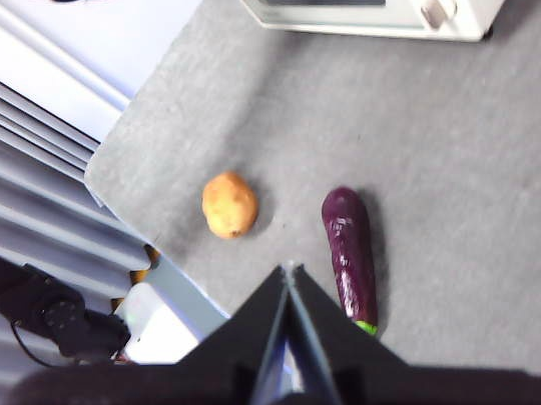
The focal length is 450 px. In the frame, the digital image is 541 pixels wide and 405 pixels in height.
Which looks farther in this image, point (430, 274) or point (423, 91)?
point (423, 91)

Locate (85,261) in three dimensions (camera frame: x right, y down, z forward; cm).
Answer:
(-68.7, 22.0, 173.6)

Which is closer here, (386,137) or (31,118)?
(386,137)

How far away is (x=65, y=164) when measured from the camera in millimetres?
1550

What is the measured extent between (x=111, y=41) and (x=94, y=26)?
0.065 m

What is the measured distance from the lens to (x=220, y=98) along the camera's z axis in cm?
72.1

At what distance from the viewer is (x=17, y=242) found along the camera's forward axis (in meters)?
1.537

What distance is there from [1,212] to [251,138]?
3.898 feet

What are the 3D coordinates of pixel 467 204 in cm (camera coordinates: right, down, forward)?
(18.0, 0.2, 40.6)

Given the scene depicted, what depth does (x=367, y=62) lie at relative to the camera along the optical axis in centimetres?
55.9

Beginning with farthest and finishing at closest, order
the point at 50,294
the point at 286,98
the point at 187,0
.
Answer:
the point at 187,0
the point at 286,98
the point at 50,294

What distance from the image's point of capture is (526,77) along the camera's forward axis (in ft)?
1.379

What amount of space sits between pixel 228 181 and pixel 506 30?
344 mm

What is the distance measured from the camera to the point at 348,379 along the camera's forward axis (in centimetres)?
6.7

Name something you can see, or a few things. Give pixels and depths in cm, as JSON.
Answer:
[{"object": "eggplant", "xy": [350, 255], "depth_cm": 42.2}, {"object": "table", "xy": [465, 170], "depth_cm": 42.1}, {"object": "potato", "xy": [229, 204], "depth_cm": 52.6}]

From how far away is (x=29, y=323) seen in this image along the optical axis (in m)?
0.525

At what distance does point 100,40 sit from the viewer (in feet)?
4.532

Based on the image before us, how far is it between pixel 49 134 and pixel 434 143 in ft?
4.434
